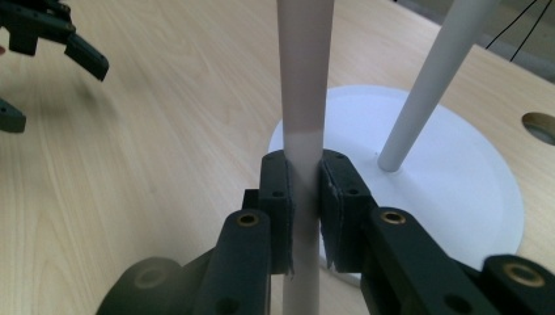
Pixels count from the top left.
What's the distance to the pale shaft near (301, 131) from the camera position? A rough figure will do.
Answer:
Somewhere near 4 inches.
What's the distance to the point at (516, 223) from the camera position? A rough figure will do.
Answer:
Somewhere near 8 inches.
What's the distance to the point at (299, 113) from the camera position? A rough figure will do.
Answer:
Somewhere near 3 inches.
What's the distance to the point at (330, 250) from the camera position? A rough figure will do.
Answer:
Somewhere near 3 inches.
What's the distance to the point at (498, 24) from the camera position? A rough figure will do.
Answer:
Somewhere near 47 inches.
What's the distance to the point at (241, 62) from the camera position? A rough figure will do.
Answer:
Somewhere near 14 inches.
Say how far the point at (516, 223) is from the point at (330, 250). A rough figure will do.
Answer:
Roughly 8 inches in a straight line.
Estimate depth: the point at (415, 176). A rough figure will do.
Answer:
Somewhere near 9 inches.
